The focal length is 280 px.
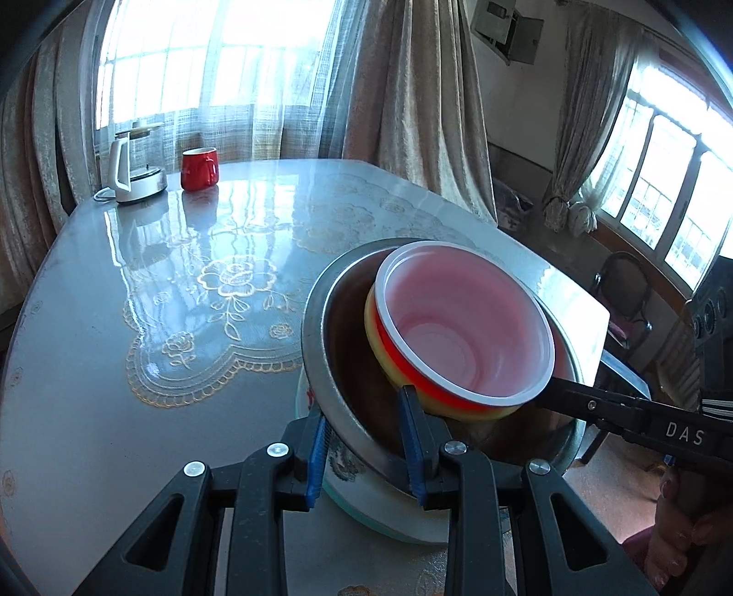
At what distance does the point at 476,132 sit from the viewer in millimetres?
1164

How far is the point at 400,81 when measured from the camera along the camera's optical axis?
2.591ft

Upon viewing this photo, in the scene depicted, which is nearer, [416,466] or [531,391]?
[416,466]

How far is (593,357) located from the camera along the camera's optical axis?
0.319 m

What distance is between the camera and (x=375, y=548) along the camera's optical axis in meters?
0.126

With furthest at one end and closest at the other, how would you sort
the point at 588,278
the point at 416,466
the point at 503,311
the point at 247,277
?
the point at 588,278, the point at 247,277, the point at 503,311, the point at 416,466

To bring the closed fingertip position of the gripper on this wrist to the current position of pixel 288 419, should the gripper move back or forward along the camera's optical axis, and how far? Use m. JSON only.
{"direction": "forward", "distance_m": 0.052}

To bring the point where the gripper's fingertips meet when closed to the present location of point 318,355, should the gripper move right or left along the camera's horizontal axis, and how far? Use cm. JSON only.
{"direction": "left", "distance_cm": 1.9}

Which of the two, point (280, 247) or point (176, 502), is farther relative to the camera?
point (280, 247)

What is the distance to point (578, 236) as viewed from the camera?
1.597m

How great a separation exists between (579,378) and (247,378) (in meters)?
0.241

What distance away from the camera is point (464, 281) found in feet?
0.601

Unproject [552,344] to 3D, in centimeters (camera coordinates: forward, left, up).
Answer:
(14.0, -11.3, -1.6)

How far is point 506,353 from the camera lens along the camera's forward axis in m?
0.163

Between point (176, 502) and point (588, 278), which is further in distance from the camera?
point (588, 278)

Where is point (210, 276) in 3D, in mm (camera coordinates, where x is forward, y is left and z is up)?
(280, 174, 47)

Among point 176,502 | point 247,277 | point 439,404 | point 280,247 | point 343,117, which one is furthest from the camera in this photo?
point 343,117

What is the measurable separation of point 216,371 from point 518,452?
0.219 meters

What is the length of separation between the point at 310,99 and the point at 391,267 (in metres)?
1.149

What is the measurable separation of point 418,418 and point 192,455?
153 mm

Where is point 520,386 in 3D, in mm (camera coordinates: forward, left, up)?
(135, -87, -38)

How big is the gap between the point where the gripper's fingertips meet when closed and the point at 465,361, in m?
0.082

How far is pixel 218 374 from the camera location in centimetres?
19.5

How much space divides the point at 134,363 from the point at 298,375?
0.490 feet

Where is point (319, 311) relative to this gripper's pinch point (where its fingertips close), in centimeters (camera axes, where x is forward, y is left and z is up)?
(0.6, 2.2, 3.8)

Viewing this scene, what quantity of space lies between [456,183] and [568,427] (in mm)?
1460

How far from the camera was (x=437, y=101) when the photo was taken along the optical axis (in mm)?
865
